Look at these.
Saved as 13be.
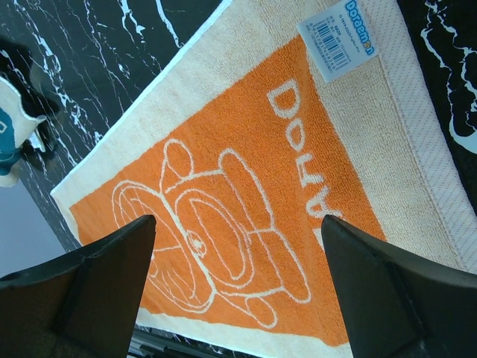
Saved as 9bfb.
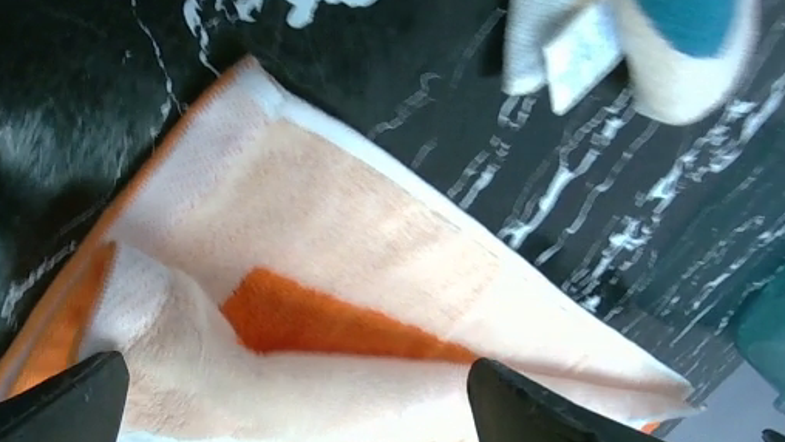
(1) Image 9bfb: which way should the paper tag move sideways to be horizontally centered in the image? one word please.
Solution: left
